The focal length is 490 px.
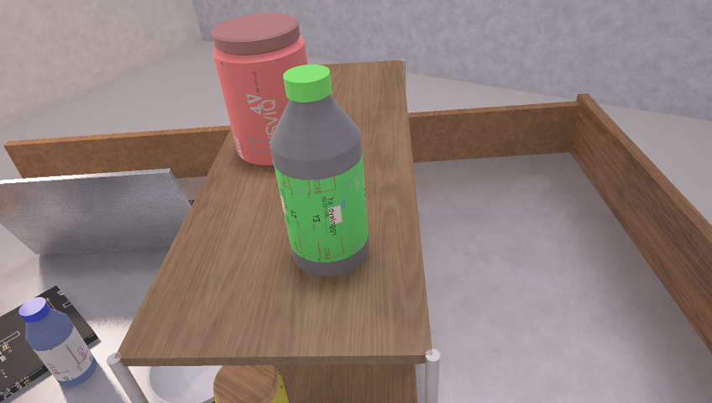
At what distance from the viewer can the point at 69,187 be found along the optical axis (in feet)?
2.406

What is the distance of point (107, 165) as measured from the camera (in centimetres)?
104.3

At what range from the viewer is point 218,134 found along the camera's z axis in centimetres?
100.1

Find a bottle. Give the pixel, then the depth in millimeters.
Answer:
[57,342], 614 millimeters

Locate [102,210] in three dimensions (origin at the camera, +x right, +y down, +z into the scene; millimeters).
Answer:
(-408, 14, 782)

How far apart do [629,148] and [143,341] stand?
78.5cm

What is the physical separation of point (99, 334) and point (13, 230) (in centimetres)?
25.9

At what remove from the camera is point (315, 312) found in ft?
1.142

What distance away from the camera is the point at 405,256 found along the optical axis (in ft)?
1.272

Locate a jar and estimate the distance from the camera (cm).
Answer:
(256, 76), 44.6 cm

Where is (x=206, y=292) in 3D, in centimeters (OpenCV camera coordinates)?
(-11.4, 7.0, 37.2)

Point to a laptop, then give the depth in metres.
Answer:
(97,211), 0.783 metres

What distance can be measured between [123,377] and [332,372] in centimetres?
34.5

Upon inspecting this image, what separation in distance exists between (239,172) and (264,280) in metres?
0.166

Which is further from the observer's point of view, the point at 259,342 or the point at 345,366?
the point at 345,366

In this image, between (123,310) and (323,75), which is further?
(123,310)

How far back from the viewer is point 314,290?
1.200ft

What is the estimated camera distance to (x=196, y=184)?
101.9cm

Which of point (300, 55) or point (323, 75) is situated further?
point (300, 55)

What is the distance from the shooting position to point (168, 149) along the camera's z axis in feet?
3.352
